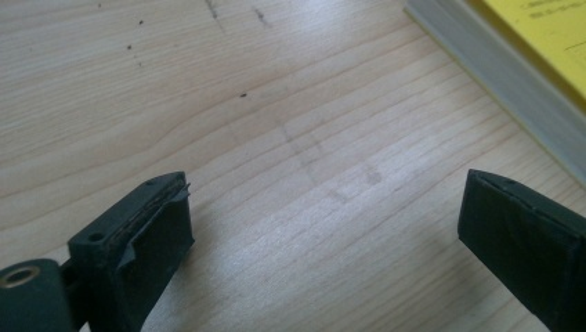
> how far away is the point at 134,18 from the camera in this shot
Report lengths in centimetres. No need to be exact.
15 cm
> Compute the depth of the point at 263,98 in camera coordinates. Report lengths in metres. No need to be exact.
0.13 m
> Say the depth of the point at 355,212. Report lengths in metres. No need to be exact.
0.11 m
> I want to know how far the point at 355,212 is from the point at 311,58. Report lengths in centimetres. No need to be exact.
8 cm
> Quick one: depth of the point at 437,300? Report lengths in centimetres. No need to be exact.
10 cm
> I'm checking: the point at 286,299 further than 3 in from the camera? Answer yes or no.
yes
